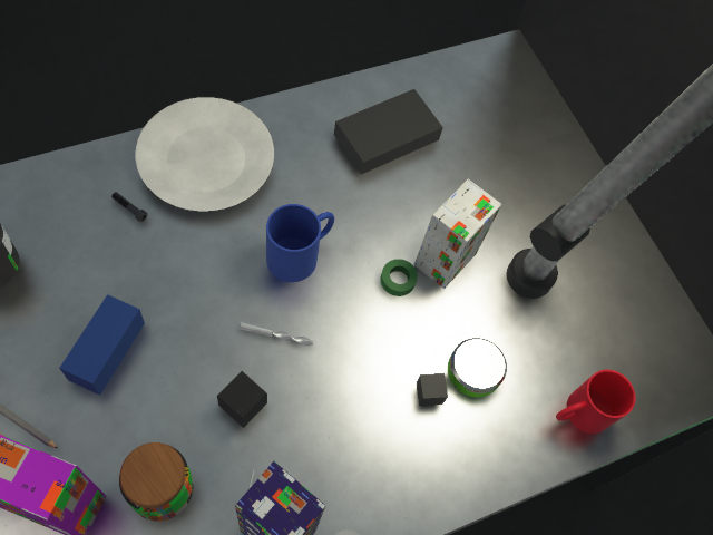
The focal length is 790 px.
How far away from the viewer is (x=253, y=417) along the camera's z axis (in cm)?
113.2

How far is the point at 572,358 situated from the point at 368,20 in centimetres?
153.4

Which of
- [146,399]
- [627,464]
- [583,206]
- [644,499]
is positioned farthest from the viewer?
[644,499]

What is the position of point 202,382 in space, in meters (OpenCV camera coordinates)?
(-0.225, 0.168, 1.150)

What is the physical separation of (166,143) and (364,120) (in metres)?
0.335

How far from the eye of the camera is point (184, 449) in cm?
110.5

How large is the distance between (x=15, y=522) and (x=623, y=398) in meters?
0.860

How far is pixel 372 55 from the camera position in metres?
2.372

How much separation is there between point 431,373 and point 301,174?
41.1 cm

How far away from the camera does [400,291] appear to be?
4.029ft

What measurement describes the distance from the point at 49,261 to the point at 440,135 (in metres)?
0.684

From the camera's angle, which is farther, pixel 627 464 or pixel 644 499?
pixel 644 499

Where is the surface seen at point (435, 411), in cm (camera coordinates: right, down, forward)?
(11.6, 21.4, 116.7)

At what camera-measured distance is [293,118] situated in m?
1.376

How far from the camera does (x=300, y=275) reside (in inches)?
48.08

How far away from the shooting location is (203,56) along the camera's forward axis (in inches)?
90.71

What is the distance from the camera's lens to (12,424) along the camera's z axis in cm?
109.6

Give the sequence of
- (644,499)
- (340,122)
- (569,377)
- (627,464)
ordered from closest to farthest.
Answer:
(569,377)
(340,122)
(627,464)
(644,499)

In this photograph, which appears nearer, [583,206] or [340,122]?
[583,206]

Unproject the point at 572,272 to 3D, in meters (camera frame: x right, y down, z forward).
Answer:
(0.355, 0.008, 1.296)

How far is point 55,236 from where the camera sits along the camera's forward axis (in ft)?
4.033

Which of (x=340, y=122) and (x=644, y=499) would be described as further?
(x=644, y=499)

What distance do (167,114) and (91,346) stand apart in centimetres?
43.5
